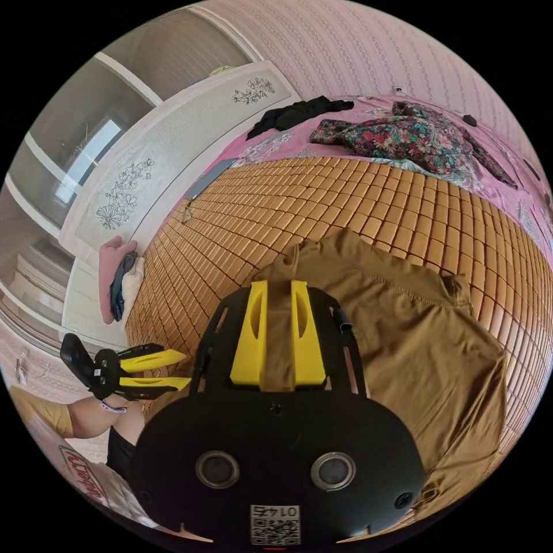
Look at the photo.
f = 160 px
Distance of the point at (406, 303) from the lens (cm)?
14.0 cm
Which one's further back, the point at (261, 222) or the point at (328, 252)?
the point at (261, 222)
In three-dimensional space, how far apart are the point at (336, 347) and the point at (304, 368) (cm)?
1.9 cm
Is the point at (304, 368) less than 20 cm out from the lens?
yes
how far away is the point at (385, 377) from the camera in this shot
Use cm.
12.3 cm
